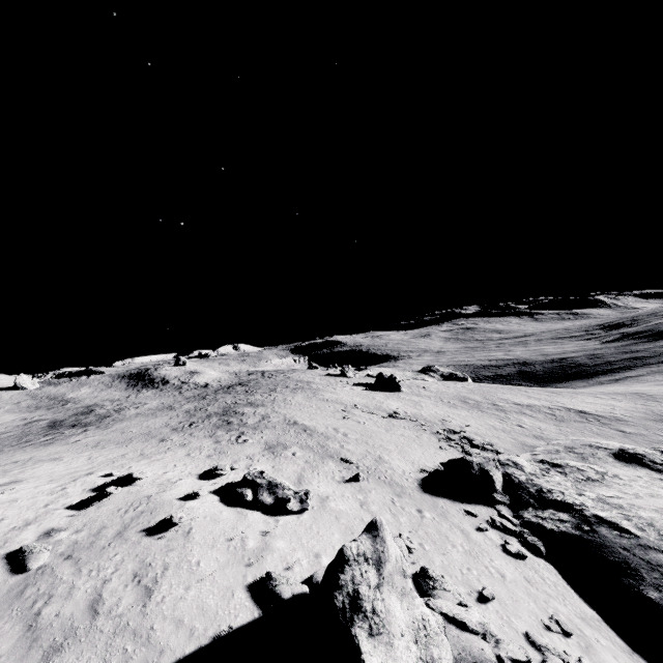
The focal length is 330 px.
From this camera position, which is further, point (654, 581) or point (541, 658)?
point (654, 581)

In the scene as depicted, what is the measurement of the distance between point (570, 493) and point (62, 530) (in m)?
23.5

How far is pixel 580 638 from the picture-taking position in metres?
10.4

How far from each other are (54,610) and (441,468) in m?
20.9

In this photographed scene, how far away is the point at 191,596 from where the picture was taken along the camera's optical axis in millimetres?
8688

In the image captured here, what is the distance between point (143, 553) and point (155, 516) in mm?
1841

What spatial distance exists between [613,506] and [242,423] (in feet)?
83.6

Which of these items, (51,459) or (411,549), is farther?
(51,459)

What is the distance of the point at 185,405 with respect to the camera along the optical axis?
140 feet

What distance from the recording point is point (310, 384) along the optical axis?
171 ft

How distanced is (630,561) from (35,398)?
8267 centimetres

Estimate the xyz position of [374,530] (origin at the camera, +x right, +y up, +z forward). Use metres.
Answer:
(1.17, -5.41, 9.00)

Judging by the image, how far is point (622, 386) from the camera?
75812 mm

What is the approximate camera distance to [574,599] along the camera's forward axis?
40.1 feet

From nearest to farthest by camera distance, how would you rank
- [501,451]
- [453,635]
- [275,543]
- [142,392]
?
[453,635], [275,543], [501,451], [142,392]

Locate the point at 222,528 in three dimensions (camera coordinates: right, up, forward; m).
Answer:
(-3.76, -6.78, 11.39)

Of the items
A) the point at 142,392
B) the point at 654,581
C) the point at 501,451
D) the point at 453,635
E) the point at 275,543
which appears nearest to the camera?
the point at 453,635

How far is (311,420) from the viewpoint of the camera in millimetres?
30891

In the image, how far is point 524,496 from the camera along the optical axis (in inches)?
742

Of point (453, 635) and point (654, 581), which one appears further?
point (654, 581)

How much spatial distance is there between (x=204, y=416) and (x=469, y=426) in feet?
90.4

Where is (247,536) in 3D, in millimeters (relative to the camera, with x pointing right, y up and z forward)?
(-2867, -6948, 11258)

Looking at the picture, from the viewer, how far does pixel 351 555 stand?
27.1 feet
